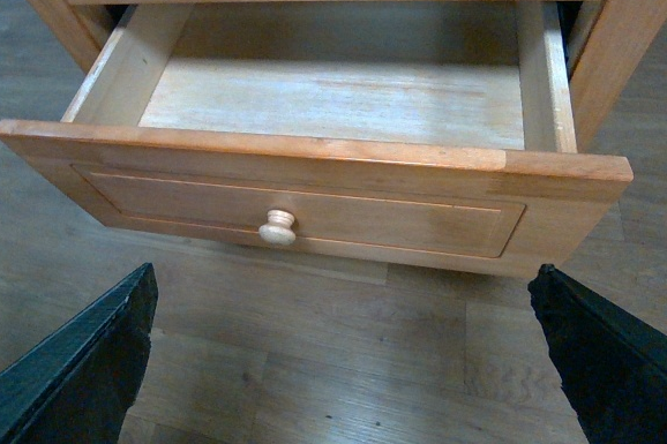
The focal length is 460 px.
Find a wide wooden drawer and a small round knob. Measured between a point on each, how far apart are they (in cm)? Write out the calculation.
Wide wooden drawer: at (309, 208), depth ≈ 29.4 cm
Small round knob: at (277, 227), depth ≈ 29.7 cm
Offset across the image ≈ 2.4 cm
Depth offset = 29.7 − 29.4 = 0.3 cm
Distance = √(offset across the image² + depth offset²) = √(2.4² + 0.3²) = 2.4 cm
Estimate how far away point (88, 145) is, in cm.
28.4
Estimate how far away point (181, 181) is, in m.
0.300
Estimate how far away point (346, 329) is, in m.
0.592
